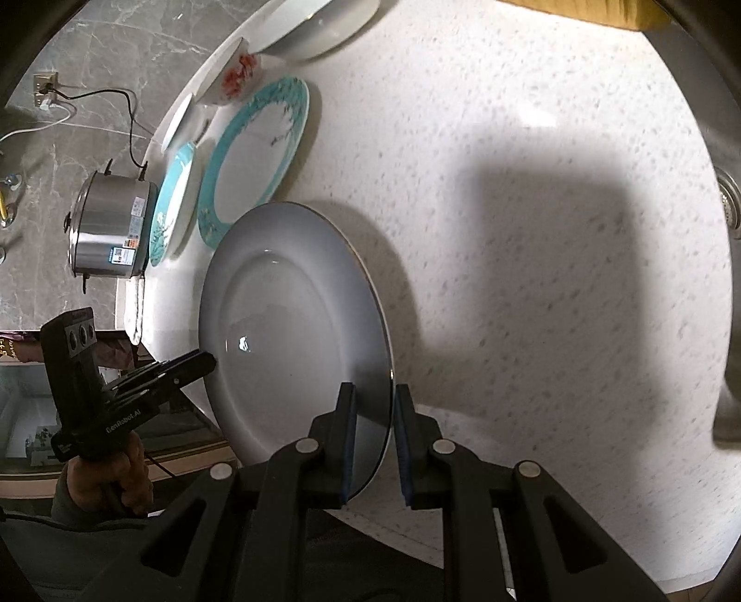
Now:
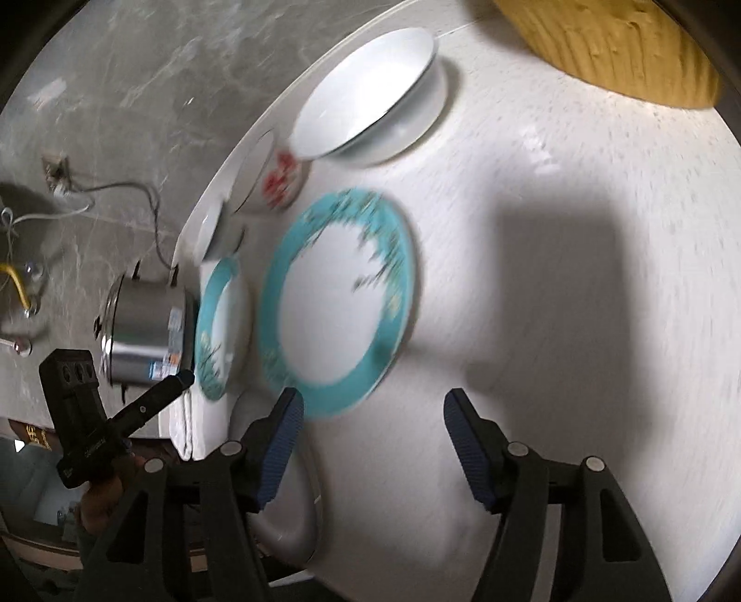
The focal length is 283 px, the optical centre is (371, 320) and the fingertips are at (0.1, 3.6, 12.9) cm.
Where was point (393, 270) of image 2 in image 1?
[295, 128]
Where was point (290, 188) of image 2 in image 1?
[247, 82]
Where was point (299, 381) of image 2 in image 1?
[221, 224]
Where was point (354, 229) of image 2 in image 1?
[282, 104]
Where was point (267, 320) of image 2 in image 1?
[209, 185]
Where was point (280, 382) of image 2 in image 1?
[207, 228]
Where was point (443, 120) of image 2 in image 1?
[371, 27]
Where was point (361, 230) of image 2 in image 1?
[286, 104]
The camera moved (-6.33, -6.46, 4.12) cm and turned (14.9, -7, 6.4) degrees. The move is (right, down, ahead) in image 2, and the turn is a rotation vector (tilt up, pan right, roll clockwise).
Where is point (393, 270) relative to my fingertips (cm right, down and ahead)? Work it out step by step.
Same point in image 1: (295, 128)
Lens distortion: too large to triangulate
Depth by eye ≈ 18.1 cm
Right of the camera = (x - centre x) * depth / focal length = (393 - 371) * 18.1 / 283 = 1.4 cm
Down from the camera = (y - centre y) * depth / focal length = (270 - 320) * 18.1 / 283 = -3.2 cm
Offset = (right, down, depth) - fingertips = (1.4, -3.2, 18.1) - (0.1, 3.6, 12.9) = (1.3, -6.8, 5.2) cm
Between the fingers? no
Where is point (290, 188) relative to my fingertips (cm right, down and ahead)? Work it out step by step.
Same point in image 1: (247, 82)
Lens distortion: too large to triangulate
Depth by eye ≈ 28.4 cm
Right of the camera ≈ -9.1 cm
Down from the camera ≈ -14.8 cm
Offset = (right, down, depth) - fingertips = (-9.1, -14.8, 28.4) - (0.1, 3.6, 12.9) = (-9.2, -18.4, 15.5) cm
Between the fingers? no
